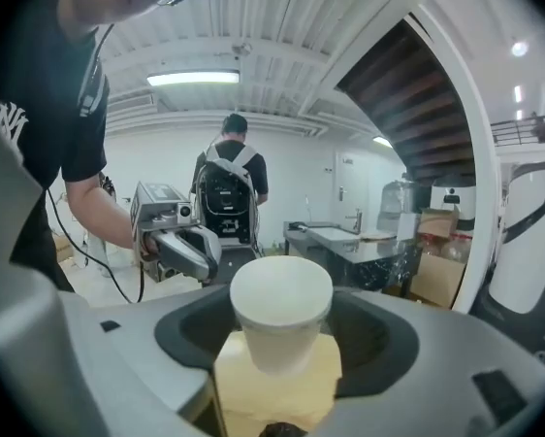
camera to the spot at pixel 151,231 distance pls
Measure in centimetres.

17.7 centimetres.

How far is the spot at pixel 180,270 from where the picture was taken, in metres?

0.164 metres.

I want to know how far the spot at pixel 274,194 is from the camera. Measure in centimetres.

285.6 centimetres.

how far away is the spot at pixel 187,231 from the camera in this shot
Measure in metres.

0.213 metres.

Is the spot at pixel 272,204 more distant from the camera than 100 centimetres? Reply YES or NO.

YES.

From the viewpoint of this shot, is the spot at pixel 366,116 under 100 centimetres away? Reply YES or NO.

NO.

